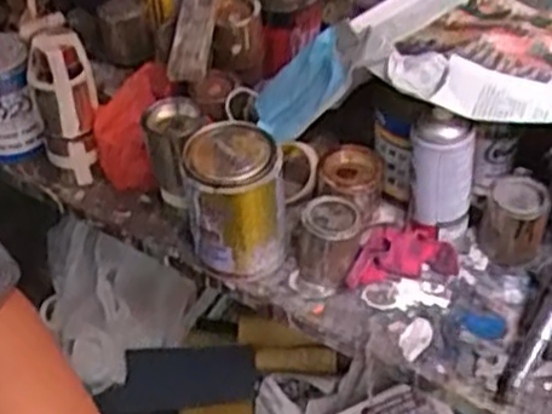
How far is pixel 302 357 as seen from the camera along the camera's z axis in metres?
1.409

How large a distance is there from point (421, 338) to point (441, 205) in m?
0.145

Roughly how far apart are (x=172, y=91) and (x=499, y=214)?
39.9 cm

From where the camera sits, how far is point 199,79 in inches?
39.58

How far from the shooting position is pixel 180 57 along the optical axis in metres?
1.024

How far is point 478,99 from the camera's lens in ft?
2.748

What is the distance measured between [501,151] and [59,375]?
706 mm

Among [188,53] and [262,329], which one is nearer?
[188,53]

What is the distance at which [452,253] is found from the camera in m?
0.950

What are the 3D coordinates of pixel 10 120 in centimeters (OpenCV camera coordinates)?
(-33.0, -10.7, 104.8)

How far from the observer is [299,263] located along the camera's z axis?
3.100 feet

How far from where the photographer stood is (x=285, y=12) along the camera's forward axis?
112.1 centimetres

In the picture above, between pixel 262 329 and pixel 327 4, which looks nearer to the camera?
pixel 327 4

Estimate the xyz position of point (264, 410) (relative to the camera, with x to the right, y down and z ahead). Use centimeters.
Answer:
(-1.8, 31.9, 133.9)

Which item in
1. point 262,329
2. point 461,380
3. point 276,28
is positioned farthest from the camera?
point 262,329

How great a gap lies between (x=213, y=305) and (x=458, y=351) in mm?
701

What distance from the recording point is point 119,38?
1.113m

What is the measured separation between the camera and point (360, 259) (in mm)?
923

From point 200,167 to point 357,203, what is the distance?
18.0 cm

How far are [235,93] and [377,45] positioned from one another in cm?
21.7

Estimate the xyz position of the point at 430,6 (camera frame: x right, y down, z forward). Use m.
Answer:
(0.183, -0.238, 1.024)

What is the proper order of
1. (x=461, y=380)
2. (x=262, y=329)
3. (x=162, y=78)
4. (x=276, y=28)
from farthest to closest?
(x=262, y=329), (x=276, y=28), (x=162, y=78), (x=461, y=380)

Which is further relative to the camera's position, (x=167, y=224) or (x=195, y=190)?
(x=167, y=224)
